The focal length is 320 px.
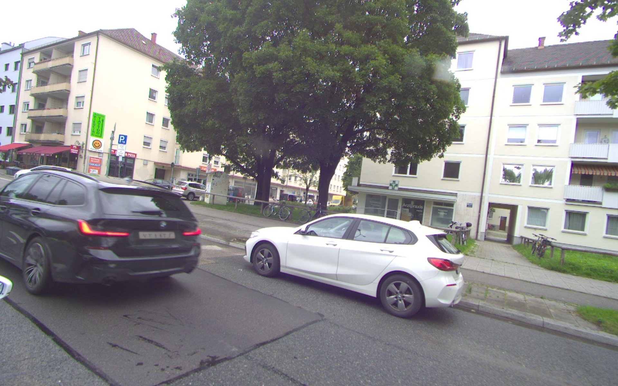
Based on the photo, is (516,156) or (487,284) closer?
(487,284)

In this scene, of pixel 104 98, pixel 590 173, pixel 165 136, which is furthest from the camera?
pixel 165 136

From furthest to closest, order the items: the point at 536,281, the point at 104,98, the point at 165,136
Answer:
the point at 165,136, the point at 104,98, the point at 536,281

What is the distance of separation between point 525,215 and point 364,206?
40.9 ft

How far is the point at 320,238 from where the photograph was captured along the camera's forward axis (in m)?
5.72

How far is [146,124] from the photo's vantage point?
37509 millimetres

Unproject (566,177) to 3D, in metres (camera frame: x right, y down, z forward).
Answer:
(18.10, -1.62, 22.45)

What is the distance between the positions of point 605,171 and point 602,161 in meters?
0.65

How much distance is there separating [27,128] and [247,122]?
4294 cm

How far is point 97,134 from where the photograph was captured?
33037 millimetres

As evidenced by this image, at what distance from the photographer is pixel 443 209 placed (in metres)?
26.3

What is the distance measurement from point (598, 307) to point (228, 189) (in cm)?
1868

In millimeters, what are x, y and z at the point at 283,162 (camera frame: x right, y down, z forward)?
(-2625, -3722, 31082)

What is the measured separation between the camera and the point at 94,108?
107ft

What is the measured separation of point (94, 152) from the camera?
108 ft

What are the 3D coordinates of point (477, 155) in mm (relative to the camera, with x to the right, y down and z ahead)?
(13274, -3539, 25295)

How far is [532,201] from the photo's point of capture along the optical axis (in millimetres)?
23331

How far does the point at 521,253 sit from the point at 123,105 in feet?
127

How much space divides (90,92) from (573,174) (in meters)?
43.9

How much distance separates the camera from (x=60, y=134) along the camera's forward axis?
115 ft

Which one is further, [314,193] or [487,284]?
[314,193]

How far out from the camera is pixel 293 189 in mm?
64154

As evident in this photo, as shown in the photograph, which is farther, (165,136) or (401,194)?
(165,136)
